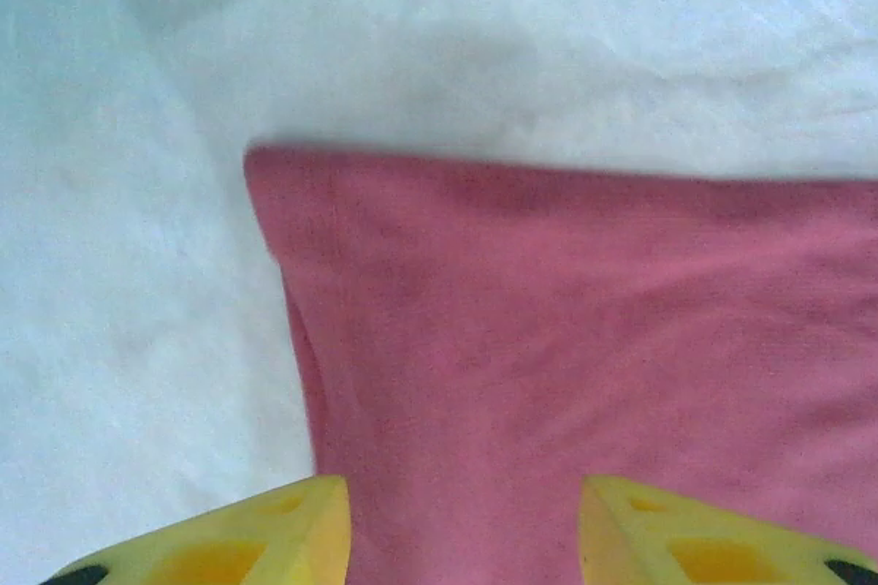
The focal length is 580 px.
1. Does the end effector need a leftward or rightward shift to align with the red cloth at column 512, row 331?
right
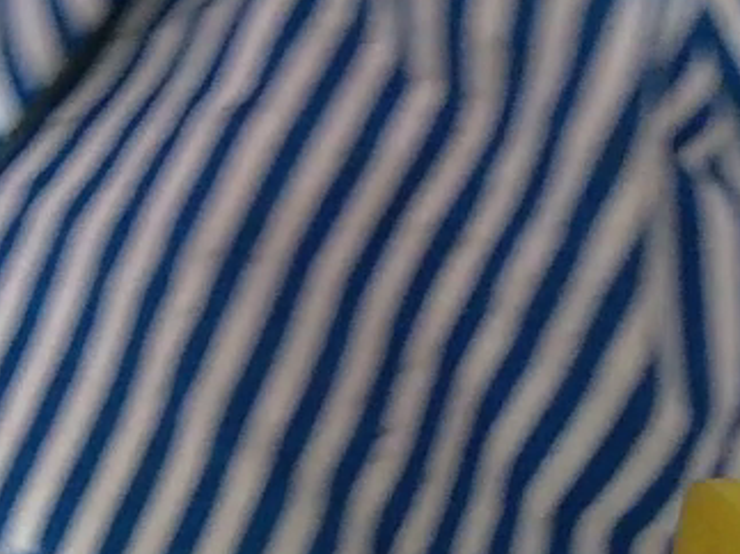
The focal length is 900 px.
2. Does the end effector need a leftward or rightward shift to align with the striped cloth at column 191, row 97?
left
